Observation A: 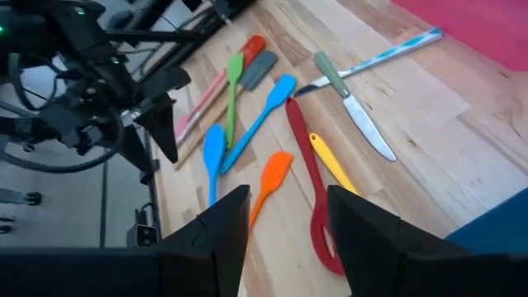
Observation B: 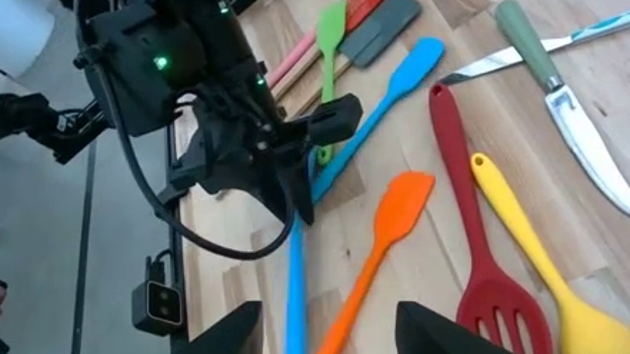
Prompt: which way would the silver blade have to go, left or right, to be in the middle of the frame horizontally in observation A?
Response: left

